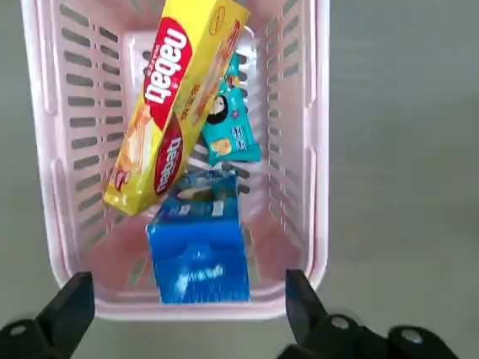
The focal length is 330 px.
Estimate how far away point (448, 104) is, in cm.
35.9
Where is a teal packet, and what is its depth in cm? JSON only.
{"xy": [227, 131], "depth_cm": 33.2}
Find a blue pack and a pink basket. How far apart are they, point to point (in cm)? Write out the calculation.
Blue pack: at (195, 236), depth ≈ 20.1 cm
Pink basket: at (92, 7), depth ≈ 27.6 cm
Difference in the image plane ≈ 19.9 cm
Depth difference = 27.6 - 20.1 = 7.5 cm
Straight-line distance = √(difference in the image plane² + depth difference²) = √(19.9² + 7.5²) = 21.3 cm
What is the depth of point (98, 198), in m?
0.29
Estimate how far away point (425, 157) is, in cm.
36.8
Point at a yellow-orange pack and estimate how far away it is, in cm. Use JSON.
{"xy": [201, 26], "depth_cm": 23.2}
